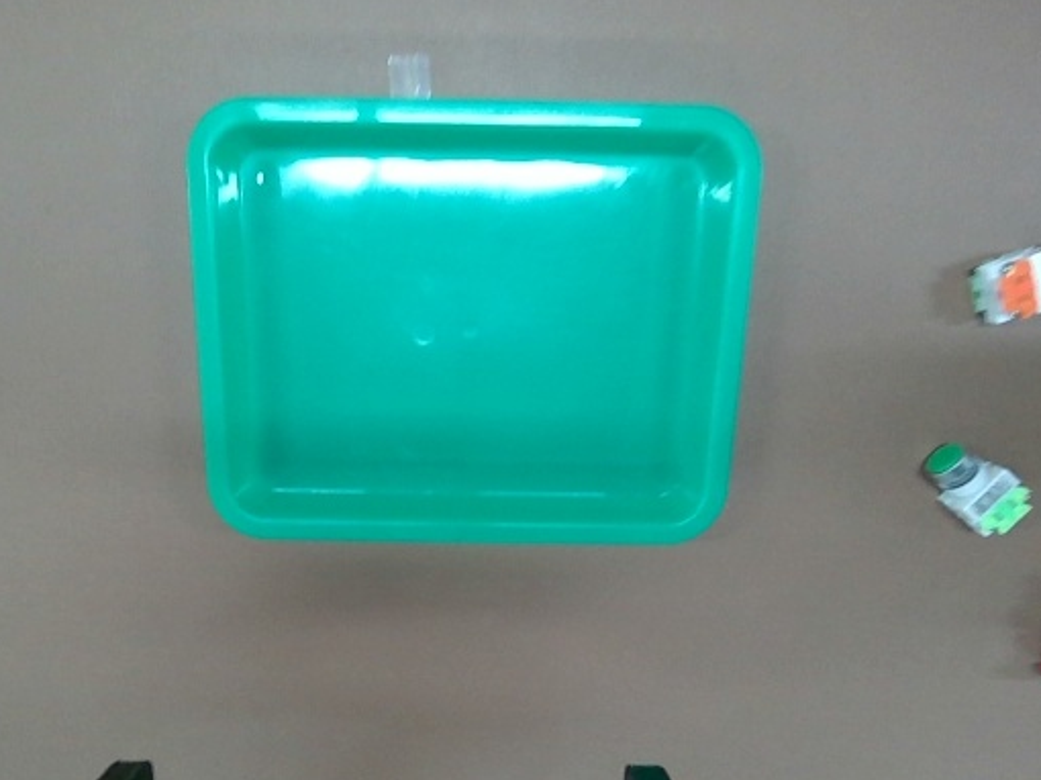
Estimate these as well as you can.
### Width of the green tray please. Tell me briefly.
Around 32.9 cm, I'd say.

